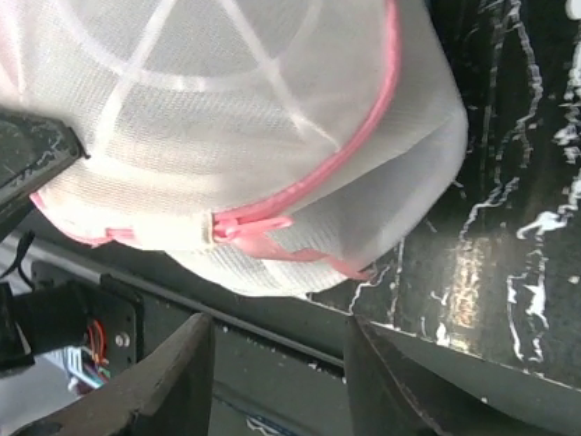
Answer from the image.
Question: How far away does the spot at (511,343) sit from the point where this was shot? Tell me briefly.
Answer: Measured from the camera, the spot at (511,343) is 27.9 centimeters away.

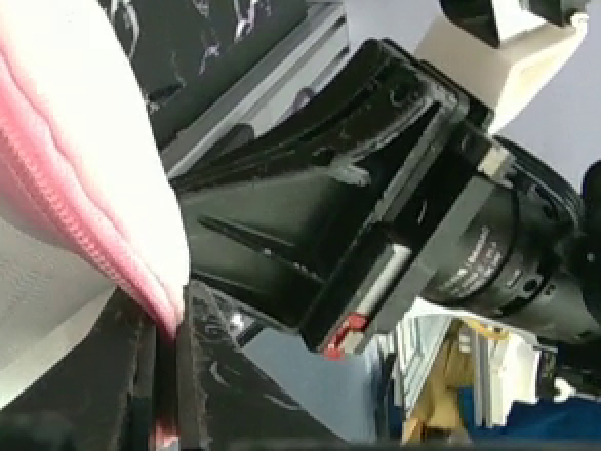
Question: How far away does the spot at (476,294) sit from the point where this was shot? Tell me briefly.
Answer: Measured from the camera, the spot at (476,294) is 30.2 centimeters away.

